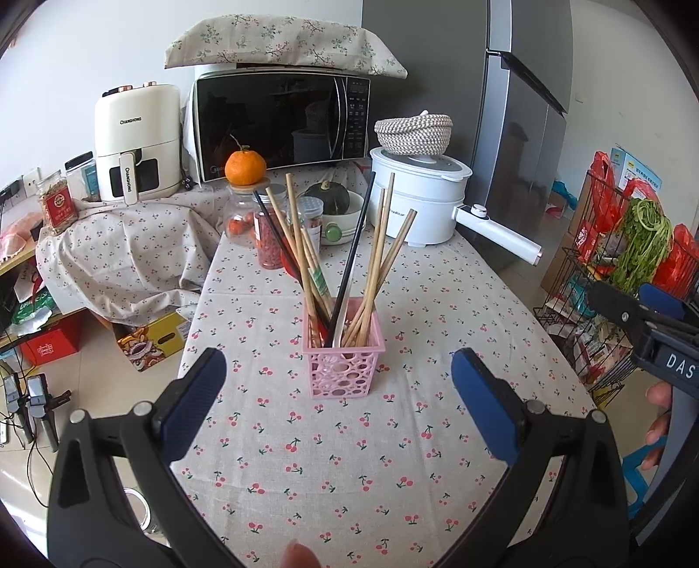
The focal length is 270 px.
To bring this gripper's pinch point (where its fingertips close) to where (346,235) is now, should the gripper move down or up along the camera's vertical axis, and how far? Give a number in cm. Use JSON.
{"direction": "up", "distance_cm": 11.3}

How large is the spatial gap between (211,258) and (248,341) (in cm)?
37.1

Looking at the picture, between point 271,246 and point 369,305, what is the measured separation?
0.246 m

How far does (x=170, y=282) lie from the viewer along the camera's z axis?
608 millimetres

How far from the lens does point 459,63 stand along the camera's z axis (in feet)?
1.650

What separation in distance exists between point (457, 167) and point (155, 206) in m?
0.695

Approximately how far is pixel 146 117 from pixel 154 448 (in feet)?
2.127

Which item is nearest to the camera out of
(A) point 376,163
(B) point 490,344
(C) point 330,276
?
(B) point 490,344

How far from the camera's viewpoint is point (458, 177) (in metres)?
0.460

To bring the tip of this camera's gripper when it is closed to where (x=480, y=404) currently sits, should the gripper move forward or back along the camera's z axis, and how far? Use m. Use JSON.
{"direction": "back", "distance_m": 0.052}

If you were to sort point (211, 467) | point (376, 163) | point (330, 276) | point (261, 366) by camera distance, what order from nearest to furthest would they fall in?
point (211, 467) < point (261, 366) < point (330, 276) < point (376, 163)

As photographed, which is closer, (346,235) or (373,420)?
(373,420)

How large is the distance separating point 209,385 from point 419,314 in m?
0.377

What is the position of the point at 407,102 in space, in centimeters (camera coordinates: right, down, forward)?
(22.1, -54.7, 70.9)

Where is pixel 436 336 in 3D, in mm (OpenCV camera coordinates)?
(149, 93, 380)

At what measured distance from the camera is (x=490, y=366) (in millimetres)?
329

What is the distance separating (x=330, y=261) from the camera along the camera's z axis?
52.0 cm

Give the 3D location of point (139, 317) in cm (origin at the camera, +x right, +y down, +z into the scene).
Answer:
(-51.7, 11.1, 55.4)

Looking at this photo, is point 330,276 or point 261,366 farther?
point 330,276

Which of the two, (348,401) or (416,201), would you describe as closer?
(348,401)

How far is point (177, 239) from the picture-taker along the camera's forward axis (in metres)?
0.551

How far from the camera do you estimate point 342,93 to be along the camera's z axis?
1.850ft

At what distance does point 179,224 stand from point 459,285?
24.15 inches

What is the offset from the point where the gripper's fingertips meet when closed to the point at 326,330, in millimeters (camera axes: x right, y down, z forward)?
(-12, 25, 156)

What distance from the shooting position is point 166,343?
618 millimetres

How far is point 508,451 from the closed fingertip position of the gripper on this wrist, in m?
0.093

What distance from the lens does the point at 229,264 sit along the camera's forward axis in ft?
1.601
